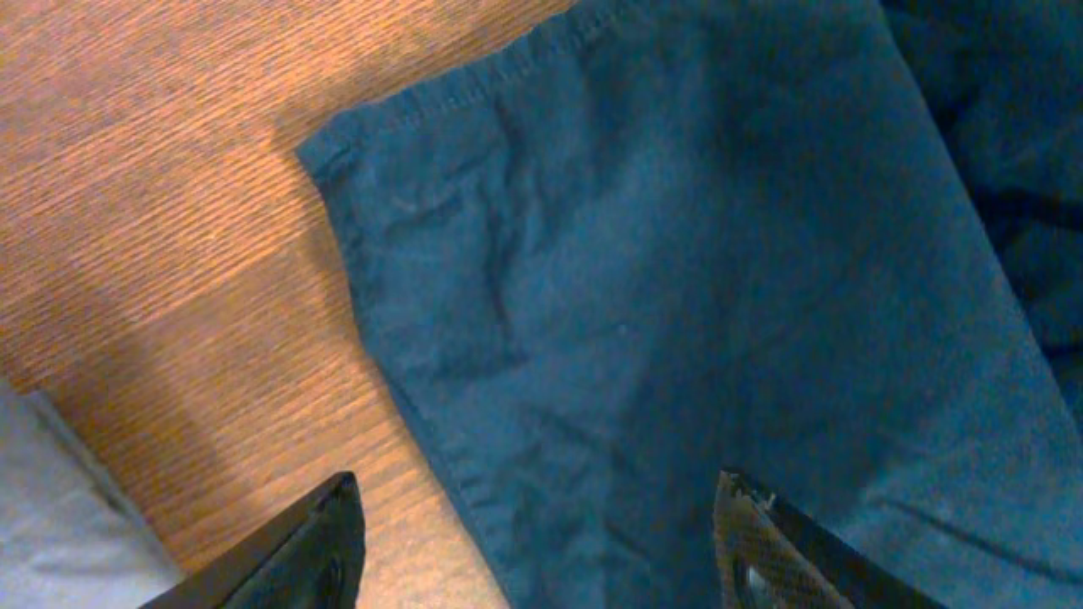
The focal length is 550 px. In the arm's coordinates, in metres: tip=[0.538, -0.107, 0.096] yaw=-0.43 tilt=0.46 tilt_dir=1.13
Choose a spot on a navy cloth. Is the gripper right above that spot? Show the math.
Navy cloth: at (694, 219)
Spot straight below the gripper: (537, 402)
Offset right in the image ≈ 0.054 m
Offset up in the image ≈ 0.064 m
Image right, in the arm's axes = (cos(yaw), sin(yaw)) = (cos(-0.43), sin(-0.43)) = (0.909, -0.417)
Image up, in the arm's axes = (-sin(yaw), cos(yaw)) = (0.417, 0.909)
Move = offset right × image right + offset up × image up = 0.054 × (0.909, -0.417) + 0.064 × (0.417, 0.909) = (0.076, 0.036) m
Goal = tip + move = (0.538, -0.107) + (0.076, 0.036) = (0.614, -0.071) m
Length of the move = √(0.076² + 0.036²) = 0.084 m
Lined up (within 0.02 m)? 0.084 ≥ 0.02, so no
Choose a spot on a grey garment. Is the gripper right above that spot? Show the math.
Grey garment: at (85, 559)
Spot straight below the gripper: (537, 402)
Offset right in the image ≈ -0.135 m
Offset up in the image ≈ -0.042 m
Image right, in the arm's axes = (cos(yaw), sin(yaw)) = (cos(-0.43), sin(-0.43)) = (0.909, -0.417)
Image up, in the arm's axes = (-sin(yaw), cos(yaw)) = (0.417, 0.909)
Move = offset right × image right + offset up × image up = -0.135 × (0.909, -0.417) + (-0.042) × (0.417, 0.909) = (-0.140, 0.018) m
Goal = tip + move = (0.538, -0.107) + (-0.140, 0.018) = (0.398, -0.089) m
Length of the move = √((-0.140)² + 0.018²) = 0.141 m
Lined up (within 0.02 m)? 0.141 ≥ 0.02, so no
